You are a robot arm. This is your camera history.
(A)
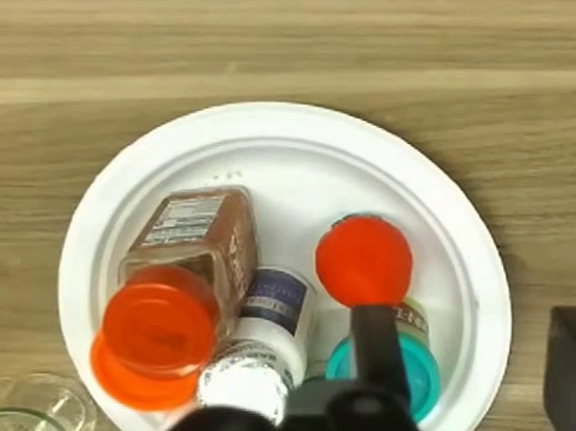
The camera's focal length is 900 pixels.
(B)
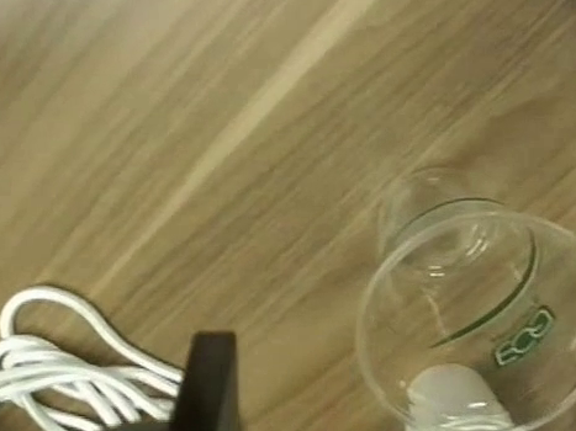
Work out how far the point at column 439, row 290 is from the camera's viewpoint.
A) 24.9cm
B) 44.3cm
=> B)
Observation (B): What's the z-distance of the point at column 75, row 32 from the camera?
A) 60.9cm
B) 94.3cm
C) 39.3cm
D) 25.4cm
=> C)
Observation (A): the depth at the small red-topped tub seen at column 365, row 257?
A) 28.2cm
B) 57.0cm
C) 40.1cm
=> C)
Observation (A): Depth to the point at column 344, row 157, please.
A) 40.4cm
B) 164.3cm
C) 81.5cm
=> A)
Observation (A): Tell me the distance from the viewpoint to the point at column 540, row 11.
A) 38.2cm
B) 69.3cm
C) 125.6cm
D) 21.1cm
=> A)
